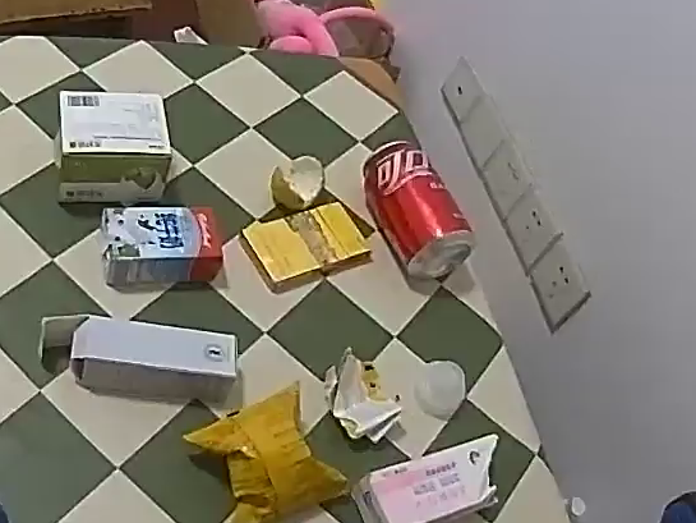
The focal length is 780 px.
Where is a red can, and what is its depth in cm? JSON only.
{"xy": [413, 205], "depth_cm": 65.6}
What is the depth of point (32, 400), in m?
0.499
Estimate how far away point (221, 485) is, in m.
0.512
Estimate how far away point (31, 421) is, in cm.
49.0
